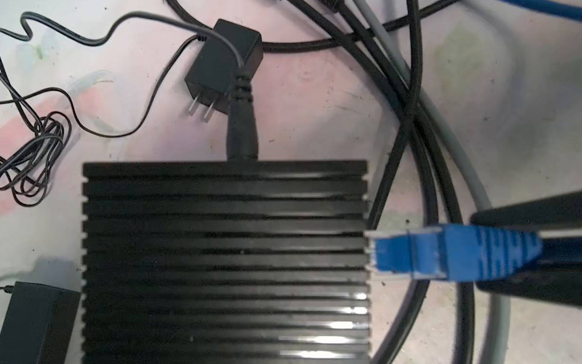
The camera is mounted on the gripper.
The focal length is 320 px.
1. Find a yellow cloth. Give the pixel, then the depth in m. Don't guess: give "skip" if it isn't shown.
skip
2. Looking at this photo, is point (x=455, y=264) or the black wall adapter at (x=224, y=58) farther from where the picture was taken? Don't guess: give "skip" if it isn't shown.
the black wall adapter at (x=224, y=58)
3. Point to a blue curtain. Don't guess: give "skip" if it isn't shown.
skip
